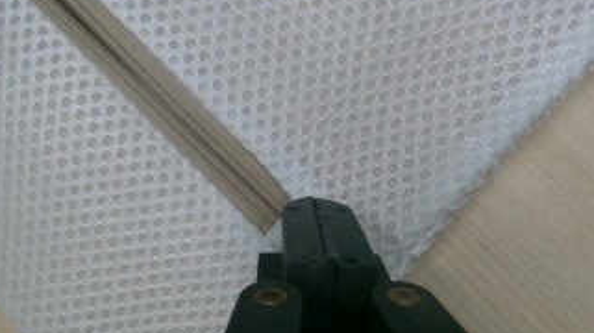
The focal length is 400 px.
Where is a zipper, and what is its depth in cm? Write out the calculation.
Position in the image: (165, 106)
Edges: (142, 111), (177, 77)
Size in pixels = √((177 - 142)² + (111 - 77)²) = 49 px
True size ≈ 1.5 cm
Distance = focal length · true size / size in pixels = 400 · 1.5 / 49 = 12.2 cm
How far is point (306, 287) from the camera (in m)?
0.074
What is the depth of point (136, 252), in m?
0.119
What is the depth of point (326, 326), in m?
0.075
